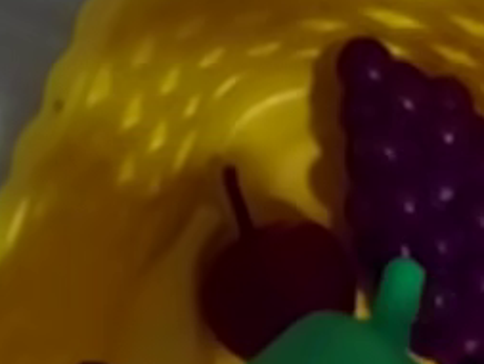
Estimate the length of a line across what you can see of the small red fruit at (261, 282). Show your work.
Physical span ≈ 4.9 cm
Edge pixels: (221, 344), (302, 220)
Apparent span = sqrt((302 - 221)^2 + (344 - 220)^2) = 148 px
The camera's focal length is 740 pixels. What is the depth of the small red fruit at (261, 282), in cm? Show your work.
Depth = focal length * physical span / apparent span = 740 * 4.9 / 148 = 24.5 cm
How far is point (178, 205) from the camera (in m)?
0.254
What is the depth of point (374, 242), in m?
0.243
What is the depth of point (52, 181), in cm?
18.6
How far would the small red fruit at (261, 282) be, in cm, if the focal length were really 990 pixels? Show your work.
Depth = focal length * physical span / apparent span = 990 * 4.9 / 148 = 32.8 cm
